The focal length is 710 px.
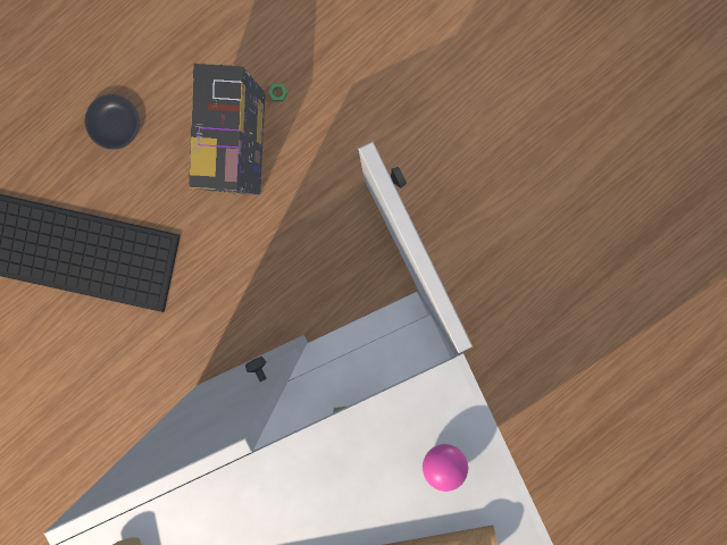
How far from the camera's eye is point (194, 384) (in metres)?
1.198

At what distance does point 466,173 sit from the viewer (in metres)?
1.165

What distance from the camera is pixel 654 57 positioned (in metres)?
1.147

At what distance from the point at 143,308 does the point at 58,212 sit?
20.3 centimetres

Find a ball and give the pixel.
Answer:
(445, 467)

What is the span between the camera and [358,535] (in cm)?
64.2

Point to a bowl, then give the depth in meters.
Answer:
[111,122], 1.161 meters

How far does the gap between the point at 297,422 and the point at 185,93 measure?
1.895 ft

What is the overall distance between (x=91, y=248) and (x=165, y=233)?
0.121 meters

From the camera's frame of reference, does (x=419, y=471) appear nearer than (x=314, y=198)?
Yes

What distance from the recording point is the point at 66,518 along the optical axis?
2.167ft

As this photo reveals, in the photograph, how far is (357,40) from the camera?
1150mm

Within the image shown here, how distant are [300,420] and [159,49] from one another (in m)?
0.648

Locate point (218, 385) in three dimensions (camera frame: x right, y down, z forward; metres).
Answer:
(-0.215, 0.168, 1.066)

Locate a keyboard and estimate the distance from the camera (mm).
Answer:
[80,252], 1165 mm

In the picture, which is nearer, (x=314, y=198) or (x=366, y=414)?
(x=366, y=414)

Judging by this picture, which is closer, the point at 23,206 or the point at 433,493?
the point at 433,493

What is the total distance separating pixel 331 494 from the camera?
639 millimetres

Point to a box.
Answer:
(226, 130)

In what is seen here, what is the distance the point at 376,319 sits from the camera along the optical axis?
3.867 ft

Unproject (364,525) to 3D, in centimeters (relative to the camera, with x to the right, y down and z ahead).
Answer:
(0.1, 22.8, 64.1)
